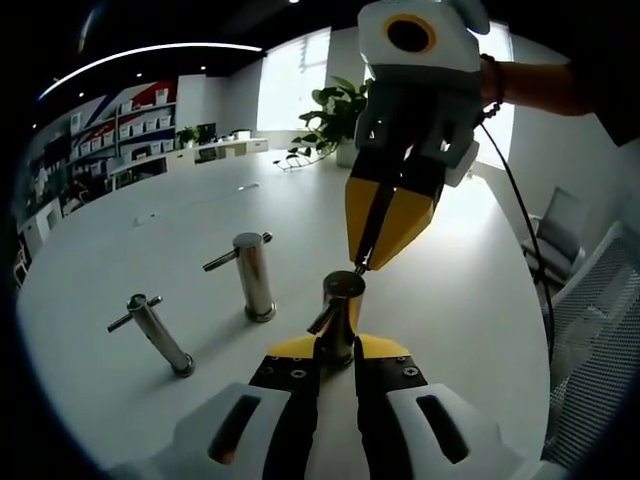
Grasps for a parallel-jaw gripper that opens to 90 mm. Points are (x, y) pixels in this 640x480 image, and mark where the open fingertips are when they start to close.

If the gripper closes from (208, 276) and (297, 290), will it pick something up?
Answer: Yes

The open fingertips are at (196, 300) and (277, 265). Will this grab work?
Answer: Yes

